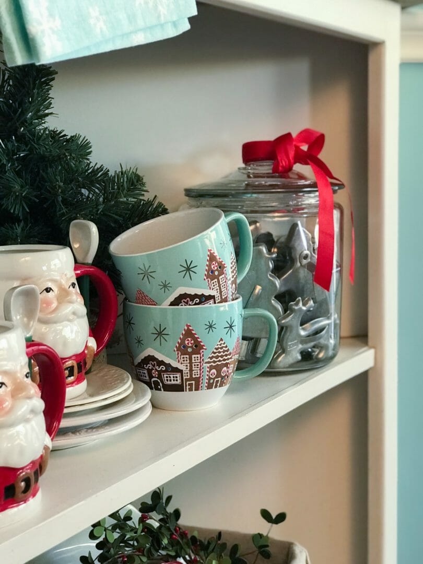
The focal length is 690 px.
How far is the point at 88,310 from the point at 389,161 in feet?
1.45

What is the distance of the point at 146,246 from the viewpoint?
2.15ft

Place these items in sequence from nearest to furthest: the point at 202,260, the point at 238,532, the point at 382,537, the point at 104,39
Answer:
1. the point at 104,39
2. the point at 202,260
3. the point at 238,532
4. the point at 382,537

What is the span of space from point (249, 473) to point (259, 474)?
0.02 metres

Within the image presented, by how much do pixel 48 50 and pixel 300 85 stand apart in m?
0.61

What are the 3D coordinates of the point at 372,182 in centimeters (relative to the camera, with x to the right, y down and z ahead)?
(20, -13, 87)

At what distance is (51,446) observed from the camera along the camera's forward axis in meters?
0.49

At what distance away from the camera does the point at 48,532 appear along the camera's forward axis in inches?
16.1

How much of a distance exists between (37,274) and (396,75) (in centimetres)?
58

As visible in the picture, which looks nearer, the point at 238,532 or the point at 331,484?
the point at 238,532

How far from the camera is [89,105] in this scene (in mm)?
780

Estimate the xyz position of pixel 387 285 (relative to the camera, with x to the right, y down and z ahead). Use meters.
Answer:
(0.23, 0.01, 0.89)

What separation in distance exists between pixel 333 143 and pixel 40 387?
2.06ft

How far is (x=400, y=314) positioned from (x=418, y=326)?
0.04 m

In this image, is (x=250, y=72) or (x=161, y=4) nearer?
(x=161, y=4)

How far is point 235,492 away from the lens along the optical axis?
1001mm

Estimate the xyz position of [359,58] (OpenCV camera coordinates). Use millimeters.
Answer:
(203, -307, 946)

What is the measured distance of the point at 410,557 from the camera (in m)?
1.06

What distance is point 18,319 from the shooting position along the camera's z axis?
0.44 m

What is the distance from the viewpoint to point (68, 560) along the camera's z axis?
63cm

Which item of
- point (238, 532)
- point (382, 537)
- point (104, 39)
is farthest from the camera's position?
point (382, 537)

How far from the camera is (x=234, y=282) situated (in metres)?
0.62

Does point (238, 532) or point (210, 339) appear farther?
point (238, 532)
